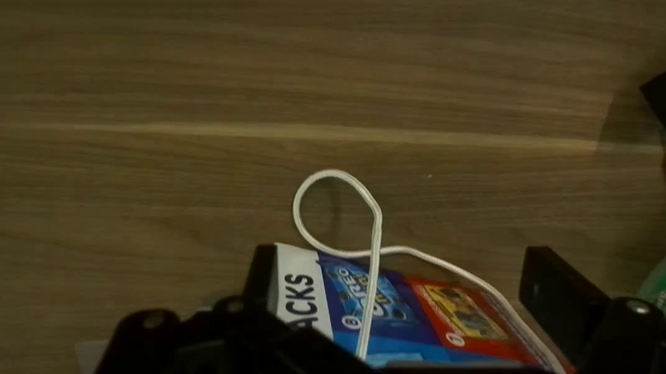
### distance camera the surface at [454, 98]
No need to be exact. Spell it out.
Thirty-eight centimetres

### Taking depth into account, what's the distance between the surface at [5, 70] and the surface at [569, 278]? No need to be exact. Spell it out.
Forty centimetres

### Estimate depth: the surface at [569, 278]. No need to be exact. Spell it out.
Thirteen centimetres

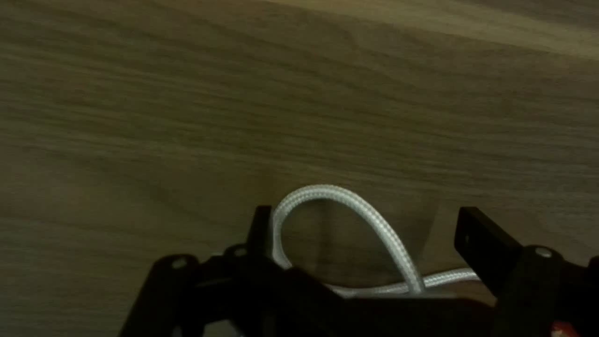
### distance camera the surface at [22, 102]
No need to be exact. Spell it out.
Fourteen centimetres

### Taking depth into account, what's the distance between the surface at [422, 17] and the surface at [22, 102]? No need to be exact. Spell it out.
Seventeen centimetres

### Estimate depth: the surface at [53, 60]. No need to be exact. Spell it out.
Fourteen centimetres

